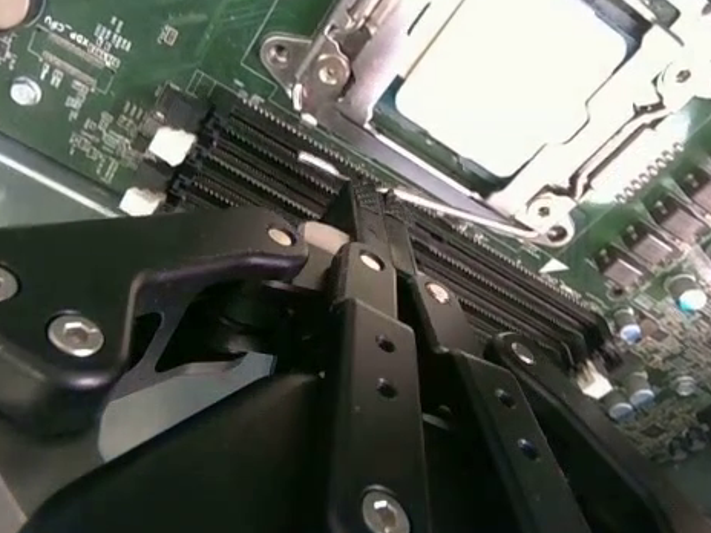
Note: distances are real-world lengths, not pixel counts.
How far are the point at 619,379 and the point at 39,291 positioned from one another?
0.654ft

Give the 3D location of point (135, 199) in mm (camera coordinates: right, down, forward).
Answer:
(-57, -17, 155)

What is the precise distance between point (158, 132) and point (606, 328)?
0.146 meters

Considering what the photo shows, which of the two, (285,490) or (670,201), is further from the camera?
(670,201)

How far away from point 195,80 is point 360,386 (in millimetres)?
106

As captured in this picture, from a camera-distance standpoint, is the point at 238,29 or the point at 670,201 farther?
the point at 670,201

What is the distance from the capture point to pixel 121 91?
156 mm

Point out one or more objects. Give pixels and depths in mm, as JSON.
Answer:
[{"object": "cpu cover", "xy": [365, 11], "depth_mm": 137}, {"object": "thin silvery lever", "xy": [426, 201], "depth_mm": 175}]

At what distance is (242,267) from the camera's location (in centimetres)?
9.9

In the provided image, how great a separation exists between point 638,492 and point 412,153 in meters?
0.098

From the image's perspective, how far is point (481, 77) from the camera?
0.473 ft

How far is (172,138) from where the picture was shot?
0.146m

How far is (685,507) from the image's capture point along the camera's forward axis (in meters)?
0.094

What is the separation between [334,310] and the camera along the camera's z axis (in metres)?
0.099

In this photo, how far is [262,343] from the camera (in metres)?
0.109

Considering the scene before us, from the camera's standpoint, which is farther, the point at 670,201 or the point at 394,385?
the point at 670,201

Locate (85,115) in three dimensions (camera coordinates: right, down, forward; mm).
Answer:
(-74, -41, 160)

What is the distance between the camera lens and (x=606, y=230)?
17.9cm
